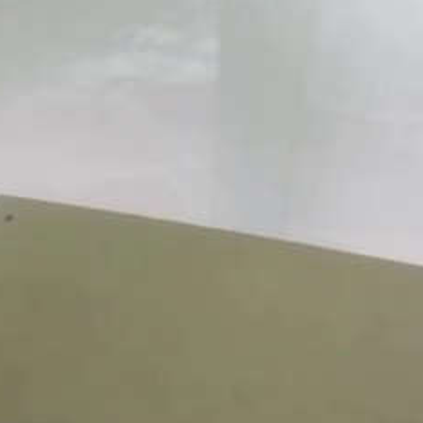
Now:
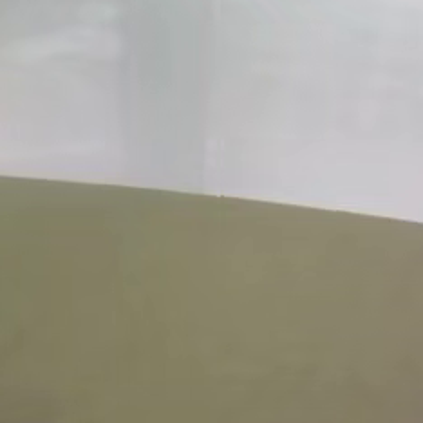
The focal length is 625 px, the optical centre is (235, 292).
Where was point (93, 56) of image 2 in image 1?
[189, 94]
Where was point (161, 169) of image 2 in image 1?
[249, 208]
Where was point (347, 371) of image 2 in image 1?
out of view
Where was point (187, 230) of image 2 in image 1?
[283, 274]
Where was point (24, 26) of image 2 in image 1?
[121, 59]
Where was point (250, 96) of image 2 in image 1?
[341, 143]
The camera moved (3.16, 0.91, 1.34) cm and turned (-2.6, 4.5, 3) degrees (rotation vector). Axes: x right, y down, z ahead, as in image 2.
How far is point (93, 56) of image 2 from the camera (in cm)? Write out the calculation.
In image 1: (189, 94)
Lens distortion: too large to triangulate
Depth ≈ 50.0 cm
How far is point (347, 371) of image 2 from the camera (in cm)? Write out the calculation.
In image 1: out of view, so can't triangulate
Depth ≈ 36.0 cm
